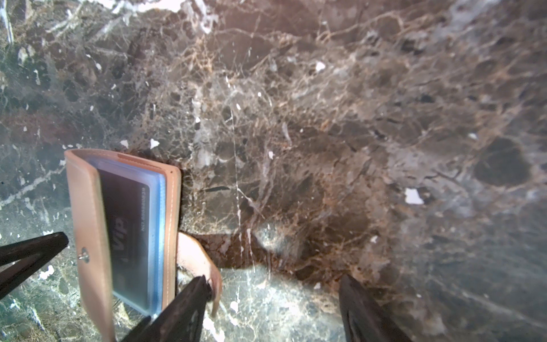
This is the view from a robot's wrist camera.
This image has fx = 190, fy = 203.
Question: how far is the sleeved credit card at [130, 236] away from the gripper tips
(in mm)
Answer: Around 98 mm to the sleeved credit card at [130, 236].

